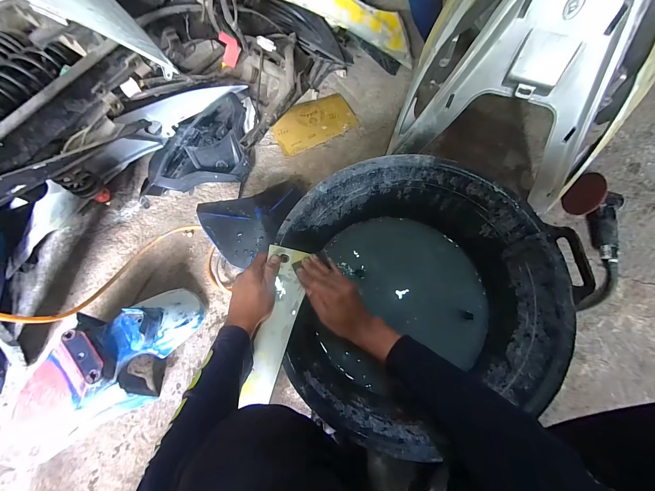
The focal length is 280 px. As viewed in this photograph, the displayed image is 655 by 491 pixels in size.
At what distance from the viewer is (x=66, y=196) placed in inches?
27.18

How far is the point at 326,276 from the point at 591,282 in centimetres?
37.2

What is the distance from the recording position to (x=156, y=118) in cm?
73.1

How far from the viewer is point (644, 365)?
1.879ft

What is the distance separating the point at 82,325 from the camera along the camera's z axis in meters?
0.537

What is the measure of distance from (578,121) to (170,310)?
0.813 m

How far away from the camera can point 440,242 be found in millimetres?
612

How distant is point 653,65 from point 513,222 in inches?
11.42

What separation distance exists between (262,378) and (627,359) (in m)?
0.725

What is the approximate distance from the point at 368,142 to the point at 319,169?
0.151 metres

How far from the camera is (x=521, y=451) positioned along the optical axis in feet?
1.053

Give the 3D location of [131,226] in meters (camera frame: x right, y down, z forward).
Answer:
(-0.506, -0.049, 0.730)

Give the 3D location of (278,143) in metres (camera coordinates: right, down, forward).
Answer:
(-0.133, -0.278, 0.769)

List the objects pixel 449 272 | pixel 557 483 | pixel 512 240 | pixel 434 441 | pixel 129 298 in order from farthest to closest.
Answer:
pixel 129 298, pixel 449 272, pixel 512 240, pixel 434 441, pixel 557 483

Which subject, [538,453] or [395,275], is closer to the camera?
[538,453]

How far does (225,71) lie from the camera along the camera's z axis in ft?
1.676

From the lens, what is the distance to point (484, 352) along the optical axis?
1.719 ft

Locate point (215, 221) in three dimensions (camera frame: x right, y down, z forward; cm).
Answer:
(-24.4, -5.3, 61.5)

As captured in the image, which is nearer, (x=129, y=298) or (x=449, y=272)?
(x=449, y=272)

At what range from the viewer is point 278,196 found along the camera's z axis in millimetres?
661

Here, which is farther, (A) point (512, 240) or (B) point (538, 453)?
(A) point (512, 240)

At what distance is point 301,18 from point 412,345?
80.1 centimetres

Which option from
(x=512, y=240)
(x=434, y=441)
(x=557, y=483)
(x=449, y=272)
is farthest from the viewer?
(x=449, y=272)
